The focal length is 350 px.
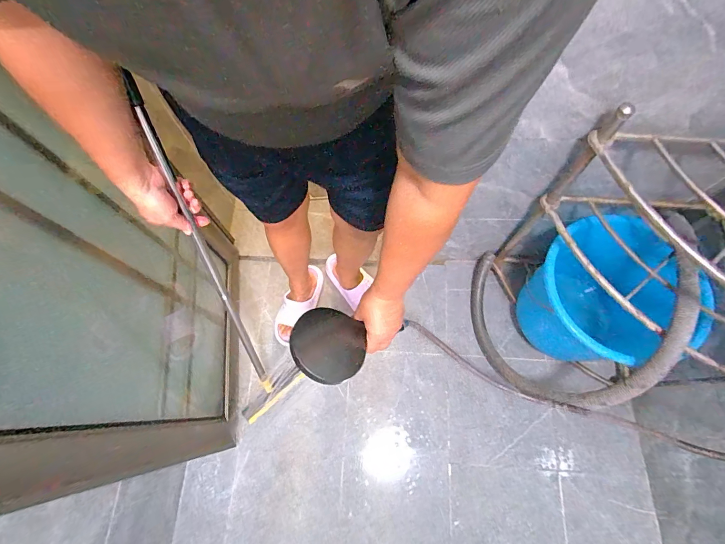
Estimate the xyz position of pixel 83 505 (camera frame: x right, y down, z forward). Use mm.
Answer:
(-523, 437, 661)

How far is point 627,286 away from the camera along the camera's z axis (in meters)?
0.76

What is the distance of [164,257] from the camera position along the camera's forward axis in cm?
73.2

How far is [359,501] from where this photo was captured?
984mm

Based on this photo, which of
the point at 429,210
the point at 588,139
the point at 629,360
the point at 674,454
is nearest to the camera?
the point at 429,210

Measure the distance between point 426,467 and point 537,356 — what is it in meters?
0.46

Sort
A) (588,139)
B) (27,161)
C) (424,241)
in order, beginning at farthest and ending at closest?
(588,139)
(27,161)
(424,241)

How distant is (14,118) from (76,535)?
705 mm

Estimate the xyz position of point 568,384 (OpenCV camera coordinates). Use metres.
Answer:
(0.613, 0.334, 1.048)

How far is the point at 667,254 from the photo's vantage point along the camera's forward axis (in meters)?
0.72

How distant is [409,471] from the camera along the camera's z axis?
100.1cm

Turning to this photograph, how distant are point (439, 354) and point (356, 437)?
13.78 inches

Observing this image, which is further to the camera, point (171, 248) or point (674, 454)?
point (674, 454)

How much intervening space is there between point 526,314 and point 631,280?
11.75 inches

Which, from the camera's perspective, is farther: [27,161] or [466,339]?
[466,339]

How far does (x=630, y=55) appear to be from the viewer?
0.51 m

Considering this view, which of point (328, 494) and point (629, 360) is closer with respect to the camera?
point (629, 360)

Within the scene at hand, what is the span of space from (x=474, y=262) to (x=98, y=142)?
1009mm

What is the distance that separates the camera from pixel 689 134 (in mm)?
587

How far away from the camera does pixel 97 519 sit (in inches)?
27.38

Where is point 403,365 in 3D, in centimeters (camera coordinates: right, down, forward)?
(12.8, 28.8, 109.4)

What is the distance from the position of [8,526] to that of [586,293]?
3.558 feet

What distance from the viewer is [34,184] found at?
0.46 metres
